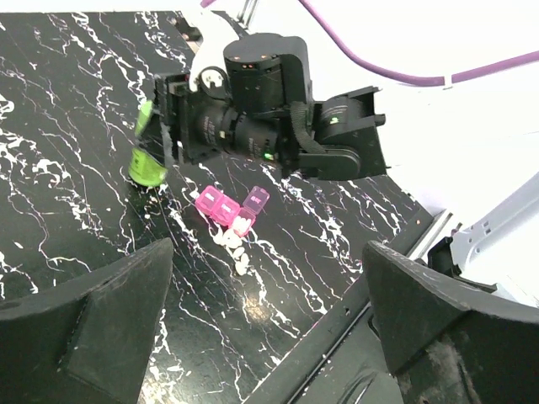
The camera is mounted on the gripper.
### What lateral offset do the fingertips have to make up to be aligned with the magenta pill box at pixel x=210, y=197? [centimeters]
Approximately 8.6 cm to the left.

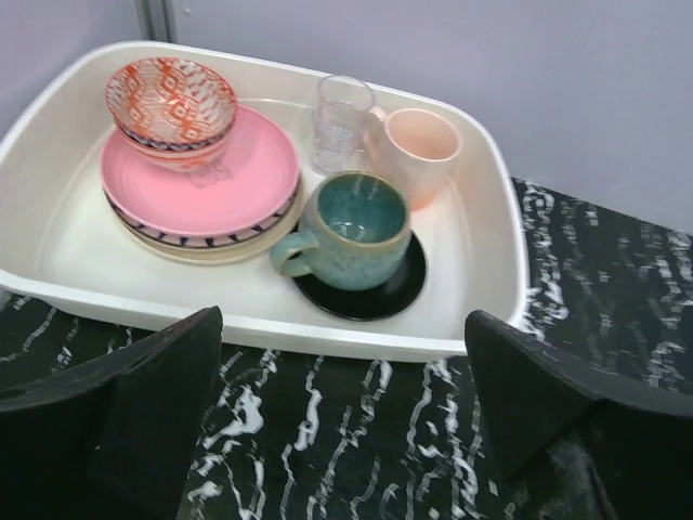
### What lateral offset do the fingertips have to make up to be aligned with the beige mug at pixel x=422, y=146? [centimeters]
Approximately 8.8 cm to the right.

